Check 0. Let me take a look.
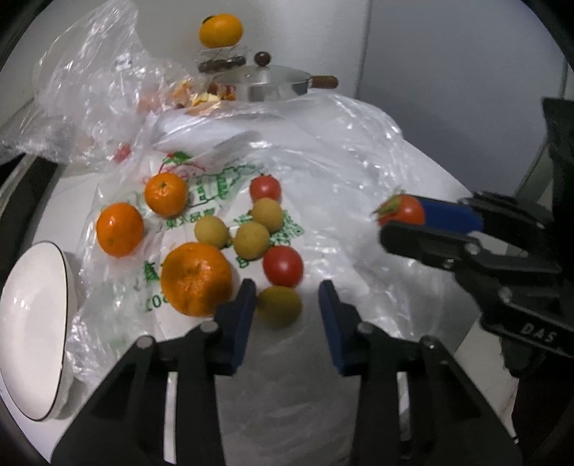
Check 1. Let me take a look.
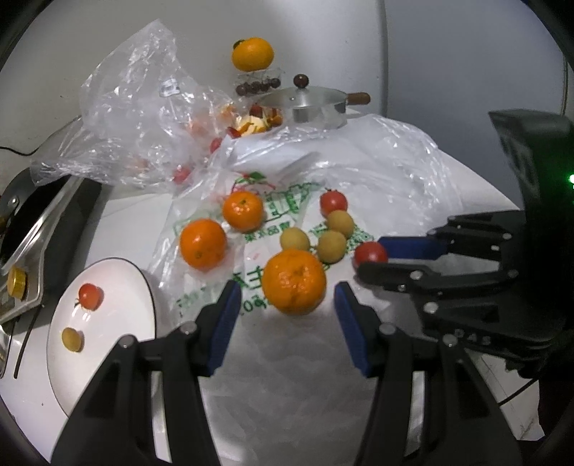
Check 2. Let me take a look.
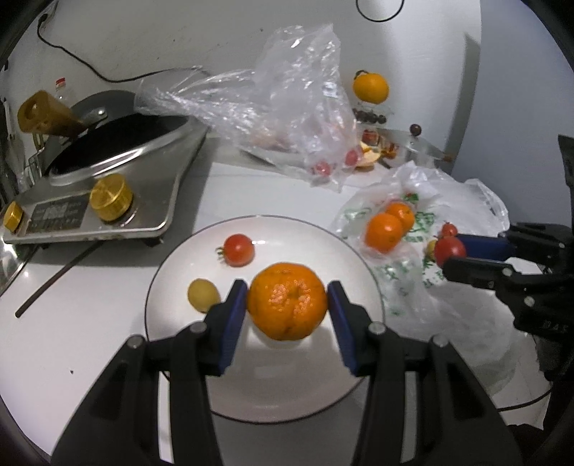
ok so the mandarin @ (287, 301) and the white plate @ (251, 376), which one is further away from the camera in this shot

Of the mandarin @ (287, 301) and the white plate @ (251, 376), the one with the larger depth is the white plate.

